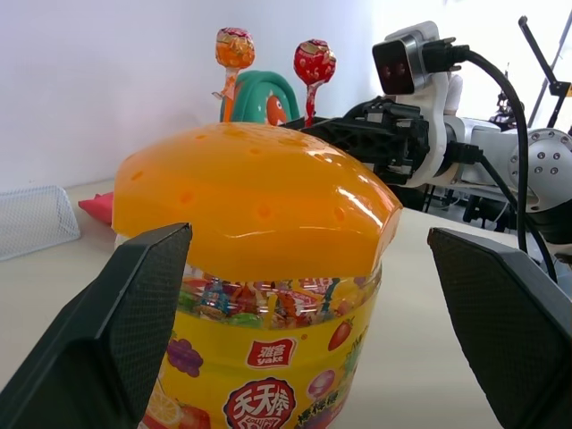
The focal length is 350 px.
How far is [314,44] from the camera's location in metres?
0.223

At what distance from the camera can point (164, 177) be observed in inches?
5.04

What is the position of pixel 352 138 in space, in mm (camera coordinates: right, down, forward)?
(46, -54, 245)

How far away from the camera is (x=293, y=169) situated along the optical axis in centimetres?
13.5

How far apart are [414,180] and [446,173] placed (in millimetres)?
40

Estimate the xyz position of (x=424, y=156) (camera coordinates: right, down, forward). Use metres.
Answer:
(0.097, -0.041, 0.247)

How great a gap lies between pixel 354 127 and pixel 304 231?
0.454 feet

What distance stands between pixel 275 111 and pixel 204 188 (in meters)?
0.596

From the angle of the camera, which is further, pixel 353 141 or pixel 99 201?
pixel 99 201

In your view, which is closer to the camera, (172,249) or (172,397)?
(172,249)

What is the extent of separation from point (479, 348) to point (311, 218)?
0.204ft

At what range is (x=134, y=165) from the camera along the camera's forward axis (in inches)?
5.59

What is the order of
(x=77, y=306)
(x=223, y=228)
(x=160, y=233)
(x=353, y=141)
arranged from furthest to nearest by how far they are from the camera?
(x=353, y=141) → (x=223, y=228) → (x=160, y=233) → (x=77, y=306)

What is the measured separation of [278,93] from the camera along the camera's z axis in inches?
27.44

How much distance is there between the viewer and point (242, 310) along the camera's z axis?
126 mm

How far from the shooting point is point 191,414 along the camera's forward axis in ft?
0.460

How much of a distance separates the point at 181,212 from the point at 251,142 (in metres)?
0.048

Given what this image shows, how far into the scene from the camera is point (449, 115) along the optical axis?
10.42 inches

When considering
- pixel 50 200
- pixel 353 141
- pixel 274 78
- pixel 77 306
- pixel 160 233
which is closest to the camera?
pixel 77 306

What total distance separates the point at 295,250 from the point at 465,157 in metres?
0.202

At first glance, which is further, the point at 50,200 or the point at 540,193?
the point at 50,200

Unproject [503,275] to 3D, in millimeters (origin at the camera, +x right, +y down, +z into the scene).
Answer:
(43, 12, 69)

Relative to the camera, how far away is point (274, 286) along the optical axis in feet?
0.417
